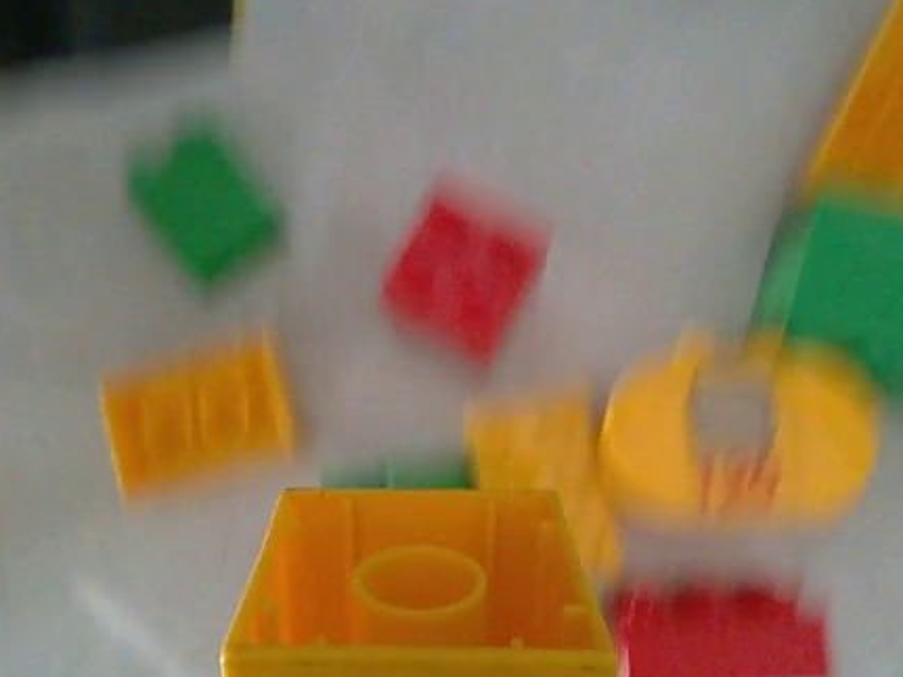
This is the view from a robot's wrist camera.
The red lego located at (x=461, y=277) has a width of 3.1 centimeters.
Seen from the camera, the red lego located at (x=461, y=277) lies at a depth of 19.6 centimeters.
